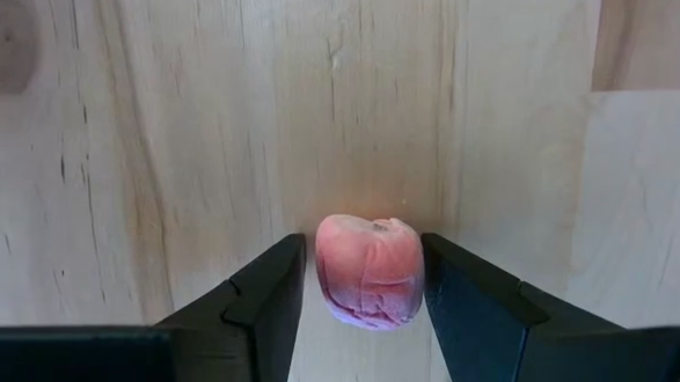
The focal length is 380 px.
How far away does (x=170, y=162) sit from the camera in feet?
0.35

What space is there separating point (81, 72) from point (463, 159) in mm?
109

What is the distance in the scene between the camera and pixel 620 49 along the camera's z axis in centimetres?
10.6

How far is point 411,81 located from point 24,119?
0.11 metres

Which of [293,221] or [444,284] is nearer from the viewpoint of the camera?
[444,284]

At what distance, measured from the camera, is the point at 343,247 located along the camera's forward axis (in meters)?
0.10

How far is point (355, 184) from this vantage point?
11.1 cm

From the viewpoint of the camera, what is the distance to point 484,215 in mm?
117

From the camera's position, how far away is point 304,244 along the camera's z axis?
106 millimetres

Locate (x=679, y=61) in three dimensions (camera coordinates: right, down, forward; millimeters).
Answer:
(98, -37, 109)

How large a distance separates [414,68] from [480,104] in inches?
0.87

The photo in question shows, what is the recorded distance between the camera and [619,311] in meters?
0.13

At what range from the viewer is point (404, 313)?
104 millimetres

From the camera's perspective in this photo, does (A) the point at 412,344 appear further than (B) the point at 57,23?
Yes

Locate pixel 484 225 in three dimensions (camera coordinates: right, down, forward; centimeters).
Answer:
(4.5, 1.1, 11.8)

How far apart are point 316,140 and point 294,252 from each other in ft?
0.11

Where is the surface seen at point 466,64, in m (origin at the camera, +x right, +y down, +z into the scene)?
(0.035, -0.035, 0.104)

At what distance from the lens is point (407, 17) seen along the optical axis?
10.0 cm

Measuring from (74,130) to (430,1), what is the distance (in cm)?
10.4

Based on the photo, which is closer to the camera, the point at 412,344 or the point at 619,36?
the point at 619,36

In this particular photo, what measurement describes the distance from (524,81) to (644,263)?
0.251 feet
